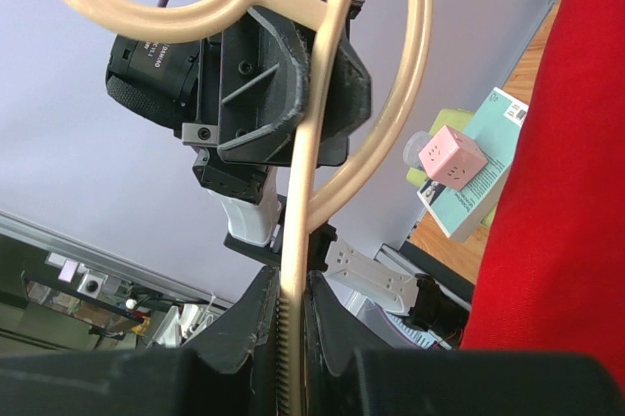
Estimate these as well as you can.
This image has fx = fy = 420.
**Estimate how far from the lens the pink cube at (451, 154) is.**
22.0 inches.

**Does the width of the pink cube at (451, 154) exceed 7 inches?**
No.

